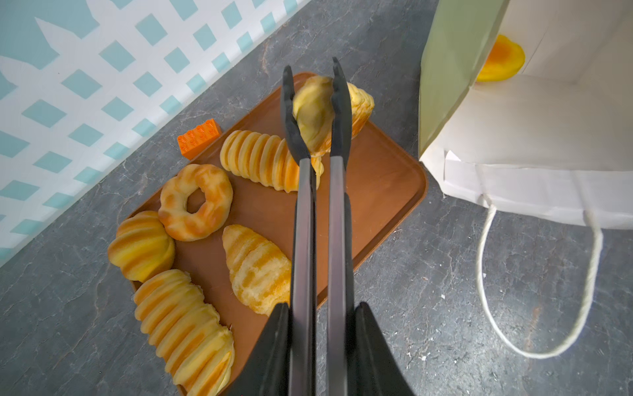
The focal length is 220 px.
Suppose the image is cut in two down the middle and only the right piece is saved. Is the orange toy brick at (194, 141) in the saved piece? no
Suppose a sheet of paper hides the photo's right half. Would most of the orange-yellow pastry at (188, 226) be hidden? no
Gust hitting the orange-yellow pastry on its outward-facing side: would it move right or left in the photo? right
